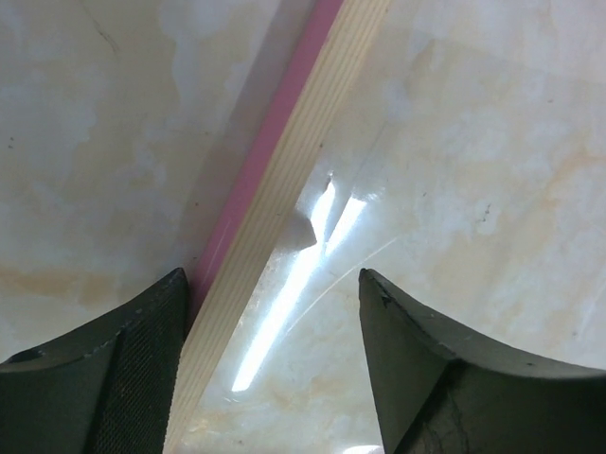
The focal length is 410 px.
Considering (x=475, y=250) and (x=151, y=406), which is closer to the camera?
(x=151, y=406)

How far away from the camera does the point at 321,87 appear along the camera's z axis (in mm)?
119

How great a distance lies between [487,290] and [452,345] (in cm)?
15.9

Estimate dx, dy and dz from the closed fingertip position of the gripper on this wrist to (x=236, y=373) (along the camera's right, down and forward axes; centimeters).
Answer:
(-1.8, 4.4, 2.7)

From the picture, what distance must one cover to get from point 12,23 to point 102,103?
3.0cm

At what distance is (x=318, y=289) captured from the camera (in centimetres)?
17.8

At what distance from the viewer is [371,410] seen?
222 mm

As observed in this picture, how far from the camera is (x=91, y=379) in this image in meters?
0.07

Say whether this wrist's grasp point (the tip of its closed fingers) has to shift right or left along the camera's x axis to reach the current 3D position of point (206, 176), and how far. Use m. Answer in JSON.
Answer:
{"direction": "left", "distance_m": 0.023}

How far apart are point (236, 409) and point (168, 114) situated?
0.432ft

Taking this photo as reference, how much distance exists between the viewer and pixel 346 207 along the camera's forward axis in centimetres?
16.9

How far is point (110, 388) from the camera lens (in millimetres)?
75

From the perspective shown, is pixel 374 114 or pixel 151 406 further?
pixel 374 114

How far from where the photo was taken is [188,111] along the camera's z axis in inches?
5.15

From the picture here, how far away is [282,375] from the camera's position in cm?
18.7

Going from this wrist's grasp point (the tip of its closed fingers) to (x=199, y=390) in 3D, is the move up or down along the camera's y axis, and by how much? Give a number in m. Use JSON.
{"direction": "down", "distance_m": 0.038}

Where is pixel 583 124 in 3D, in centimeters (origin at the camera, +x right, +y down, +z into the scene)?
(13.7, -5.0, 20.9)

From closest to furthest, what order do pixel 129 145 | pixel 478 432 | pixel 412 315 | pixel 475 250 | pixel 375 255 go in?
pixel 478 432 < pixel 412 315 < pixel 129 145 < pixel 375 255 < pixel 475 250

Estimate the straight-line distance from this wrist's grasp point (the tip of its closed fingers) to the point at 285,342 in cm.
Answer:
4.6

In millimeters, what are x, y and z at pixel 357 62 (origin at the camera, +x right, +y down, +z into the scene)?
(16, -49, 123)

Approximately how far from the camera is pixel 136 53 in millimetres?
119

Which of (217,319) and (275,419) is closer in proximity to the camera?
(217,319)

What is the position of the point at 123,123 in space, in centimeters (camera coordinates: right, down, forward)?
(-5.6, -3.2, 12.4)

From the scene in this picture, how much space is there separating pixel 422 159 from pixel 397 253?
0.143 feet

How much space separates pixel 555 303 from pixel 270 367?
0.18 metres

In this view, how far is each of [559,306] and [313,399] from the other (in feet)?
0.54

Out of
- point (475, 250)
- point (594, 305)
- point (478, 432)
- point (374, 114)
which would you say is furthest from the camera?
point (594, 305)
